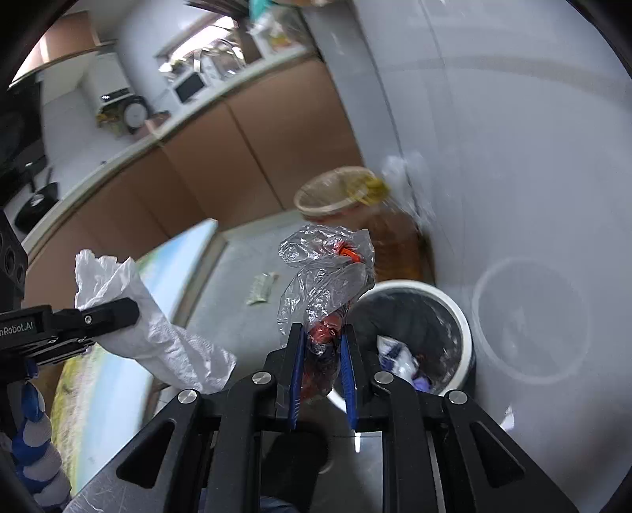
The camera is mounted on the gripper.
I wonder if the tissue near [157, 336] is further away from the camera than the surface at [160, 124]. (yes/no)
No.

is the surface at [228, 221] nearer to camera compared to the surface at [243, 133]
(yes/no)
No.

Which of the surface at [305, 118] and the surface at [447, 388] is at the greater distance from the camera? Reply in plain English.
Farther: the surface at [305, 118]

